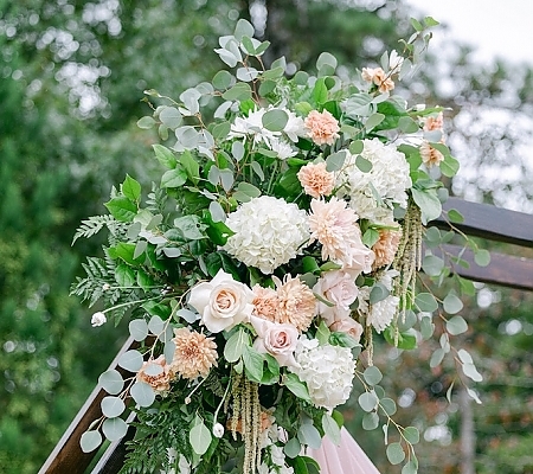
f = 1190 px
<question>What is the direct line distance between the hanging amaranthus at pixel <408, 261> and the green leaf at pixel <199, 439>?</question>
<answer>Best guess: 52.9cm.</answer>
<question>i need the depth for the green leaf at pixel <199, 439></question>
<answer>Approximately 181.7cm.</answer>
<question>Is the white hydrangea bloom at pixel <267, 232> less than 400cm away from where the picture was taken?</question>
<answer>yes</answer>
